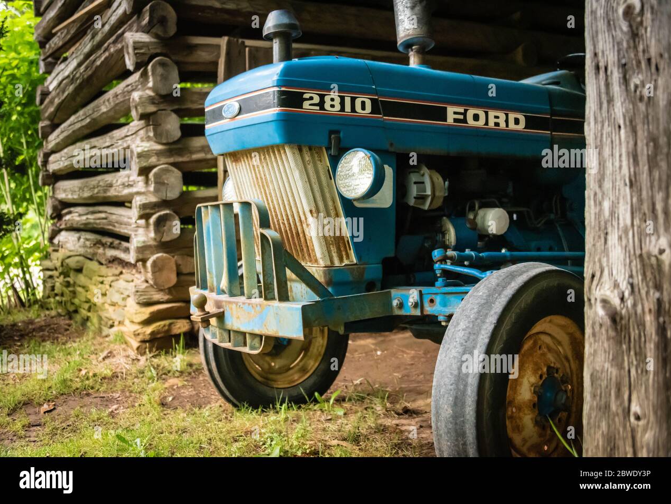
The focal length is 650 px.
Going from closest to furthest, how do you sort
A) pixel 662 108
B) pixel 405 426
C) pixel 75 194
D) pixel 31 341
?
pixel 662 108 < pixel 405 426 < pixel 31 341 < pixel 75 194

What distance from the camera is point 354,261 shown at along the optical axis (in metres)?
3.19

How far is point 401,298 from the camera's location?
3121mm

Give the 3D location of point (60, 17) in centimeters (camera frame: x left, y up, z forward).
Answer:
(332, 283, 782)

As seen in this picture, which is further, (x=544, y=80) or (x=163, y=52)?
(x=163, y=52)

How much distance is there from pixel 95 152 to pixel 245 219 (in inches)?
158

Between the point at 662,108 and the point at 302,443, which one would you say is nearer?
the point at 662,108

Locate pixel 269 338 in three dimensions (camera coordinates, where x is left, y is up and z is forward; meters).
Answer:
(0.31, -0.41, 3.05)

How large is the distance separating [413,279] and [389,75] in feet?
3.53

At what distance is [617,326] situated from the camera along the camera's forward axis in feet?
7.12

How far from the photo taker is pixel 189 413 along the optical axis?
4.06 m

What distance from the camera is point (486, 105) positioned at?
3538 mm

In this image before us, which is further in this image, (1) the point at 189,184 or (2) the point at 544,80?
(1) the point at 189,184

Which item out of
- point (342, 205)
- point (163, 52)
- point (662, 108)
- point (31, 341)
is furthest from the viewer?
point (31, 341)

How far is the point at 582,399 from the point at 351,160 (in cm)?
152

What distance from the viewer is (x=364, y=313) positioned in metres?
3.08

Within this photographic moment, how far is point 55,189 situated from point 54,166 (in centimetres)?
38

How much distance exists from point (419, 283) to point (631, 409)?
151 cm

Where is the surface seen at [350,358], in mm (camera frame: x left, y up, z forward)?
(-126, -890, 5418)

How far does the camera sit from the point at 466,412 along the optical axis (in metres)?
2.51

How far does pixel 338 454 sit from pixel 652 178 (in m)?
2.00

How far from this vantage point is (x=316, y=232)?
3154mm

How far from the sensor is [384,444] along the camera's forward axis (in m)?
3.40
